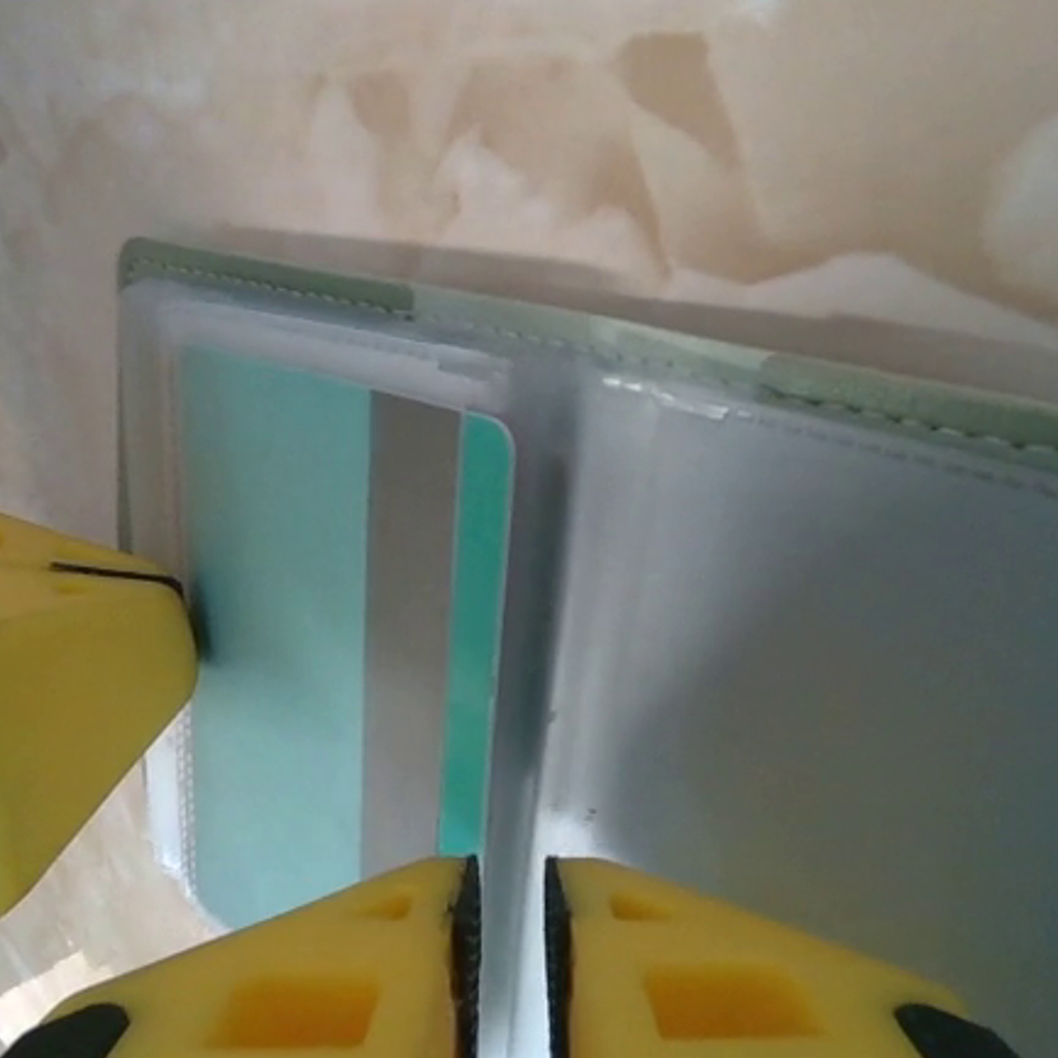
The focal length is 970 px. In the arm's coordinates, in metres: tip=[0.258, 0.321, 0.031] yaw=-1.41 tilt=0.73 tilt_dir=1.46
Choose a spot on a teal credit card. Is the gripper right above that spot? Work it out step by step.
Teal credit card: at (277, 580)
Going straight down, the gripper lands at: (593, 845)
Gap right in the picture ~ -0.047 m
Gap up in the picture ~ 0.021 m
Picture right, in the arm's axes = (cos(yaw), sin(yaw)) = (cos(-1.41), sin(-1.41)) = (0.160, -0.987)
Picture up, in the arm's axes = (-sin(yaw), cos(yaw)) = (0.987, 0.160)
Move = gap right * picture right + gap up * picture up = -0.047 * (0.160, -0.987) + 0.021 * (0.987, 0.160) = (0.013, 0.050) m
Target = tip + move = (0.258, 0.321) + (0.013, 0.050) = (0.271, 0.371) m
Distance to move = sqrt(0.013**2 + 0.050**2) = 0.052 m
Lined up (within 0.02 m)? 0.052 >= 0.02, so no
